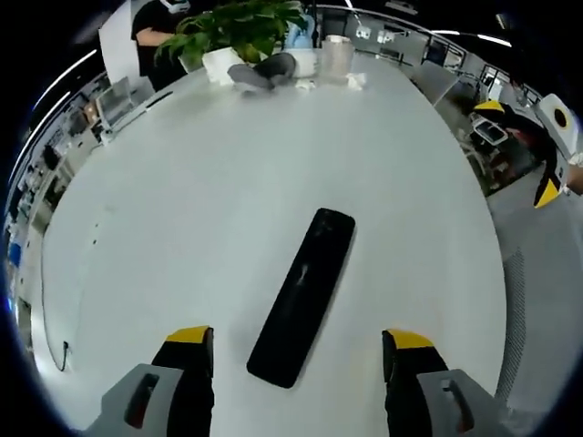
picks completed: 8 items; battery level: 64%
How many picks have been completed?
8 items have been picked so far.
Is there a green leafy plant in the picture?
Yes, there is a green leafy plant near the top of the picture.
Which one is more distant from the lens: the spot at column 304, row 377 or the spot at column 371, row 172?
The spot at column 371, row 172.
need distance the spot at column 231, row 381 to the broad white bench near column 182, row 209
18.3 cm.
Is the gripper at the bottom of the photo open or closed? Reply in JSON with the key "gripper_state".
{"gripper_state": "open"}
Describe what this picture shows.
A gripper with yellow-tipped fingers is over a white table with a long black object lying on it, and a plant, some other items and a person are in the background.
